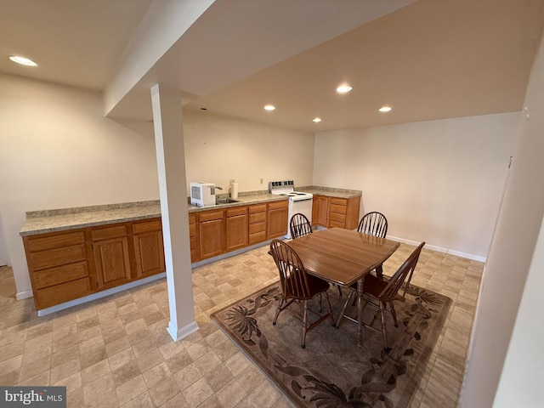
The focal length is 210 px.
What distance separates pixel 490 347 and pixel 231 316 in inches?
77.3

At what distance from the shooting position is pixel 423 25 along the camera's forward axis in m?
1.22

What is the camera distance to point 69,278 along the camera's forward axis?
222 centimetres

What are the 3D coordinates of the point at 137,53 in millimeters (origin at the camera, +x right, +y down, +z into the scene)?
(-917, -1021, 1460)

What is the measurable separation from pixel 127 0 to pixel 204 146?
243 cm

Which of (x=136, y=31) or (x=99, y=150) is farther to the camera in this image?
(x=99, y=150)

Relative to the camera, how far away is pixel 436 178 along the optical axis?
3738 mm

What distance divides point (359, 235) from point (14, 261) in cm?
390

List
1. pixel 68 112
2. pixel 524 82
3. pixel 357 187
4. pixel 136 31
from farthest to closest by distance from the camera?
1. pixel 357 187
2. pixel 68 112
3. pixel 524 82
4. pixel 136 31

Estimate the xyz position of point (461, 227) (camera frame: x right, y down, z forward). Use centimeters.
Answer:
(316, 39, 356)

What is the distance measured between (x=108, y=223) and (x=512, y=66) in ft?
12.9

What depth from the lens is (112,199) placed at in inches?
112

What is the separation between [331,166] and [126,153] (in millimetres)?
4092

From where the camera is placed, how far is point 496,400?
0.44 m

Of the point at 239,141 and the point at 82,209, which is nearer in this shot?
the point at 82,209

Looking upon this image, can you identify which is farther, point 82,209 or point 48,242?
point 82,209

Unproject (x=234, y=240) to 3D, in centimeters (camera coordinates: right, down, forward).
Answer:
(-62, 61, 352)

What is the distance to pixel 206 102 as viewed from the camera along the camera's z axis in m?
2.85

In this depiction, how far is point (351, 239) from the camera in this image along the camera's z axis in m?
2.46

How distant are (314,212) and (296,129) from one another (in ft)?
6.43

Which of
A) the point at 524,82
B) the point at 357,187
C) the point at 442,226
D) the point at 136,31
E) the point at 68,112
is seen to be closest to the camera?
the point at 136,31

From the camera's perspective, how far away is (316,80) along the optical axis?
6.64 feet

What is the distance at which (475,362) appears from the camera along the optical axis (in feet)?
3.51
